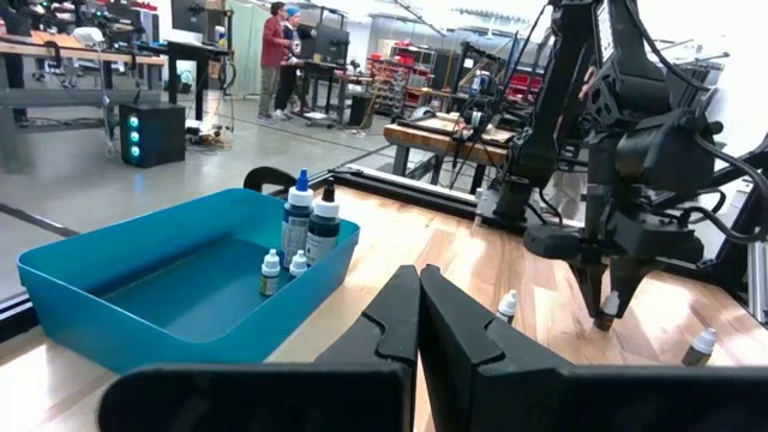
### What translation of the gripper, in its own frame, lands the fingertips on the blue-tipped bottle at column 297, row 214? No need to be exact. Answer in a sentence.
Move the gripper 11 cm to the left, 9 cm down and 31 cm forward.

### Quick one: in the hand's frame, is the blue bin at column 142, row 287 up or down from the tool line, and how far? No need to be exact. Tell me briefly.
It's 14 cm down in the gripper's frame.

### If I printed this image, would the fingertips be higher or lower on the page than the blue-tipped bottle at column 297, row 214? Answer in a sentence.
In the image, the fingertips appear lower than the blue-tipped bottle at column 297, row 214.

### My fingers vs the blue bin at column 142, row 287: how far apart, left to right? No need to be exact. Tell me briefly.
25 cm to the left, approximately.

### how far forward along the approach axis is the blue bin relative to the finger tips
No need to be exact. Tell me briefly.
Close to 24 cm.

